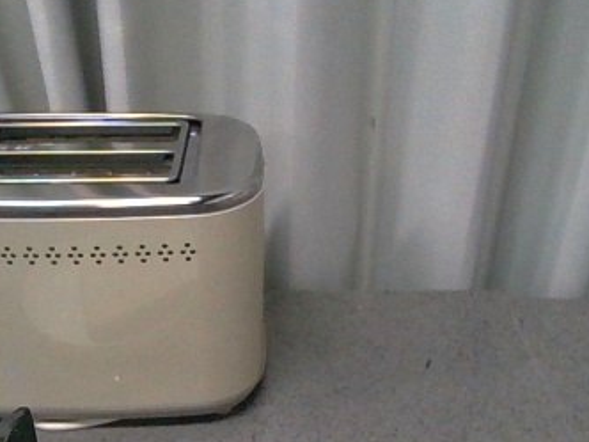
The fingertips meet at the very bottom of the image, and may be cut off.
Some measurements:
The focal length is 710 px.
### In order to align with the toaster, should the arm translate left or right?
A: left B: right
A

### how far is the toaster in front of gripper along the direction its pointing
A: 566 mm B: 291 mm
B

